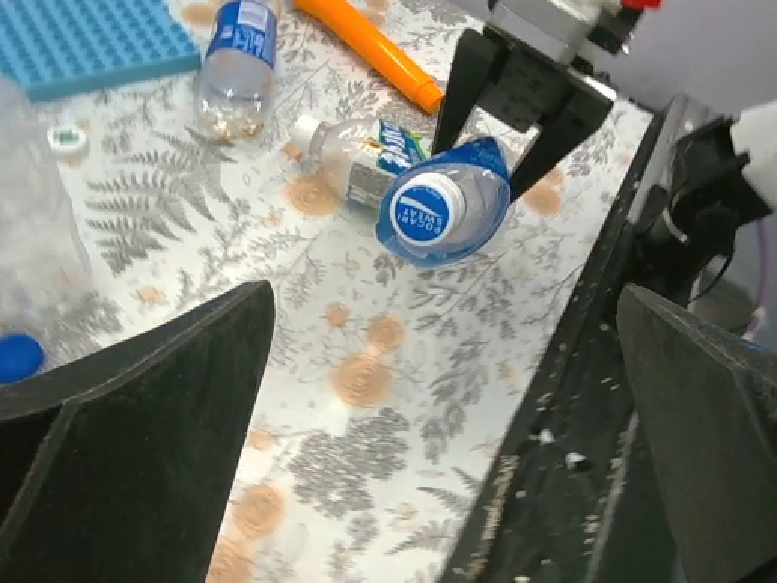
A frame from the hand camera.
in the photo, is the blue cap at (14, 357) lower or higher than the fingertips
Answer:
Lower
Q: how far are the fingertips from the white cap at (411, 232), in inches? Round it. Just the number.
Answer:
4
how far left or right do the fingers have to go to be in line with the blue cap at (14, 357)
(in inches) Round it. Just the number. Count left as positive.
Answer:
+11
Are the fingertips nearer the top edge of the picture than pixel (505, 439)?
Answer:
Yes
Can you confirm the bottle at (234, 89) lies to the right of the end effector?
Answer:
No
